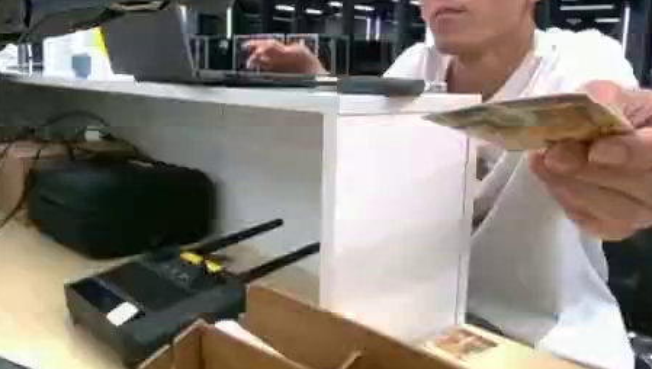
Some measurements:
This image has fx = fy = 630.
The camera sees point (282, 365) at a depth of 32.5 cm.
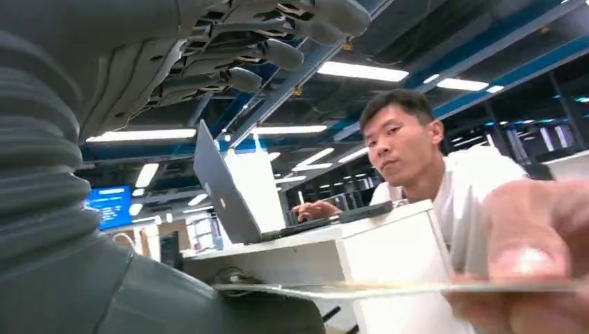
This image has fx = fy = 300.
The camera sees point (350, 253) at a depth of 37.0 cm.
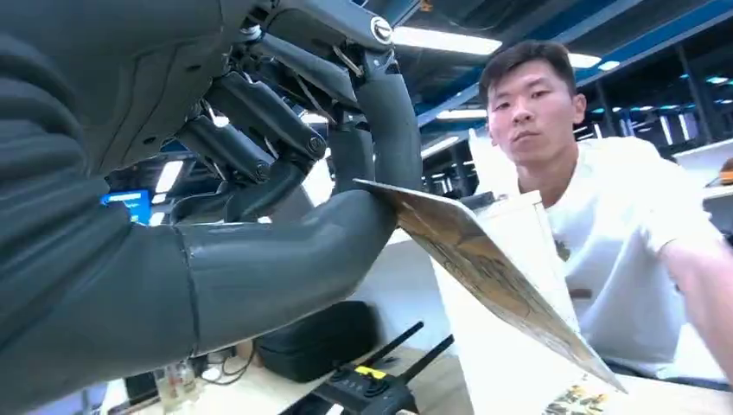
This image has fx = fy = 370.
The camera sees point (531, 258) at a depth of 45.8 cm.
